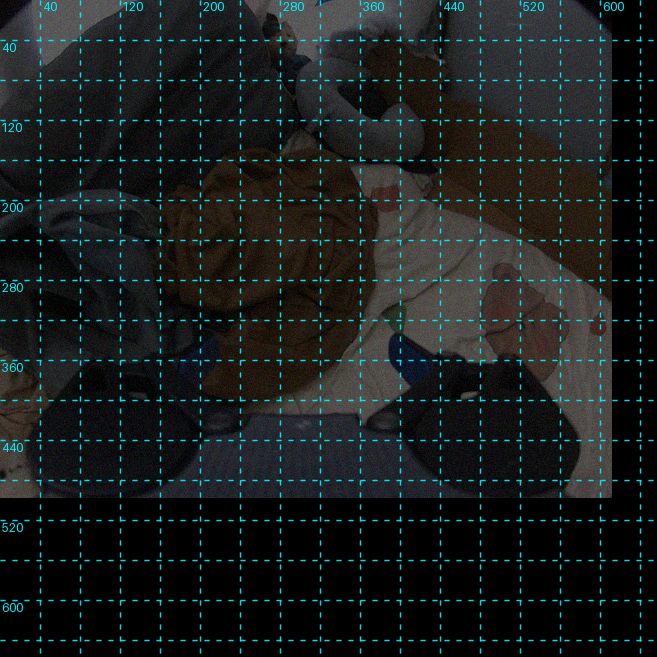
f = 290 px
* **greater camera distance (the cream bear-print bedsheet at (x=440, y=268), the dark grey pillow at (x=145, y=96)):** cream bear-print bedsheet
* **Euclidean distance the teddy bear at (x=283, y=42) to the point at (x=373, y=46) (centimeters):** 21.0
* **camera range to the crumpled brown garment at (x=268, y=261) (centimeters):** 32.7
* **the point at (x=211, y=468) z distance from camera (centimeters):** 4.1
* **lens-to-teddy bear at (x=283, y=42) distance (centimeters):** 46.2
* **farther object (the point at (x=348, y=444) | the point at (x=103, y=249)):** point at (x=103, y=249)
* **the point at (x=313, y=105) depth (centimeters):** 46.0
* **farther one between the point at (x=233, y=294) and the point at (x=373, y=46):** point at (x=373, y=46)
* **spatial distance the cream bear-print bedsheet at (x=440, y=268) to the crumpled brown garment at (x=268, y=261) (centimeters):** 29.8
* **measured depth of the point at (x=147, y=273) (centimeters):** 26.4
